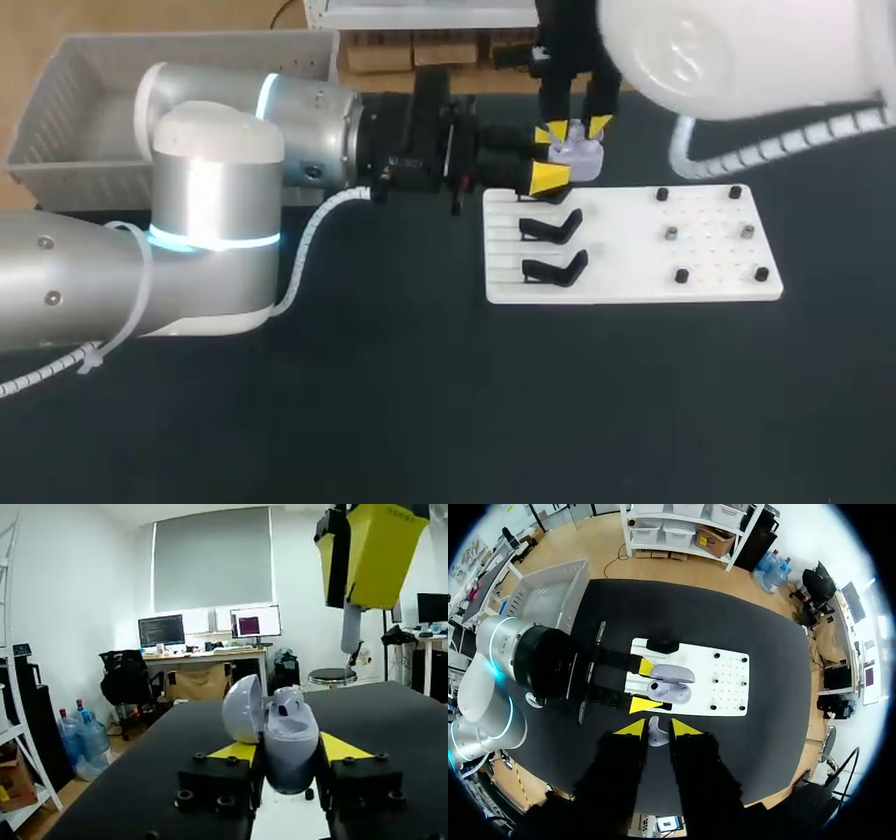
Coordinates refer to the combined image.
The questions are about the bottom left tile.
Weighing the earbud case seen at (289, 746) against the point at (323, 605) for camera distance, the nearer is the earbud case seen at (289, 746).
The Euclidean distance from the point at (332, 532) to the earbud case seen at (289, 746) measures 0.1 m.
Measured from the camera, the point at (332, 532) is 0.1 m away.
From the look of it, the point at (306, 677) is 2.8 m from the camera.
The point at (143, 563) and the point at (280, 538) differ in depth, and the closer of them is the point at (280, 538).
The camera depth at the point at (148, 720) is 2.3 m.
The estimated depth of the point at (306, 516) from the camera is 2.5 m.
